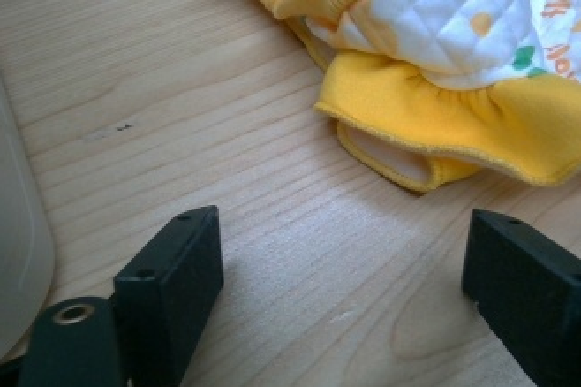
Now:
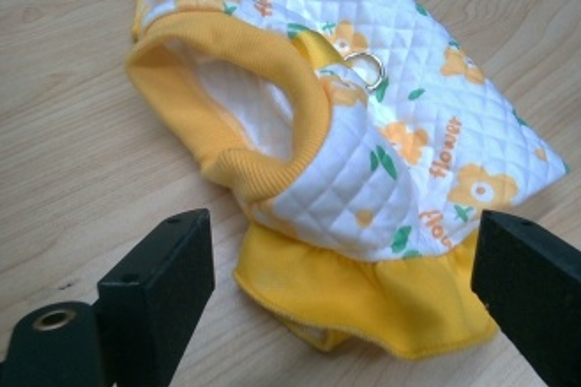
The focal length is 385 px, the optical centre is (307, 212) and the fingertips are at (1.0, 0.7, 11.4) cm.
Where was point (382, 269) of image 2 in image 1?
[502, 88]
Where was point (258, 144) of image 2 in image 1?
out of view
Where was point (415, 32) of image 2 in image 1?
out of view
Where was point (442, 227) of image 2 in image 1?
[568, 60]
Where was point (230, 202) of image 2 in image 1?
[304, 55]
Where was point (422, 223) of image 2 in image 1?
[544, 54]
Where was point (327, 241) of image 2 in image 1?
[434, 52]
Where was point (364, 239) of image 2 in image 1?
[481, 50]
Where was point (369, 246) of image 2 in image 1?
[486, 61]
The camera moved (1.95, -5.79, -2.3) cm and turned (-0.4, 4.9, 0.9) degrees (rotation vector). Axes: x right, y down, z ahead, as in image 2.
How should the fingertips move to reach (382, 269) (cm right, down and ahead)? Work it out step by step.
Same point in image 1: (502, 88)
Lens distortion: small
Corrected for the turn = (502, 88) rotated by (0.4, -4.9, -0.9) degrees = (461, 87)
Disparity in y = 87 − 269 = -182 px
Pixels from centre = 87 − 212 = -125 px
Depth = (focal length × move down − pixels from centre × move ahead) ÷ disparity = (385 × (-5.79) − (-125) × (-2.3)) ÷ (-182) = (-2229.15 − 287.5) ÷ (-182) = -2516.65 ÷ (-182) = 13.8 cm
Right of the camera = (x − centre x) × depth ÷ focal length = (382 − 307) × 13.8 ÷ 385 = 2.7 cm
Down from the camera = (y − centre y) × depth ÷ focal length = (269 − 212) × 13.8 ÷ 385 = 2.0 cm
From the fingertips = (right, down, depth) − fingertips = (2.7, 2.0, 13.8) − (1.0, 0.7, 11.4) = (1.7, 1.3, 2.4) cm
If I closed now, would that point be between the fingertips? no
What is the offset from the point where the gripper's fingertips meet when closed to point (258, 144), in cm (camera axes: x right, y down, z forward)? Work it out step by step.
Same point in image 1: out of view, so can't triangulate
Depth by eye ≈ 17.7 cm
Right of the camera = (x − centre x) × depth ÷ focal length = (258 − 307) × 17.7 ÷ 385 = -2.3 cm
Down from the camera = (y − centre y) × depth ÷ focal length = (144 − 212) × 17.7 ÷ 385 = -3.1 cm
From the fingertips = (right, down, depth) − fingertips = (-2.3, -3.1, 17.7) − (1.0, 0.7, 11.4) = (-3.3, -3.8, 6.3) cm
If I closed now, would that point be between the fingertips? no
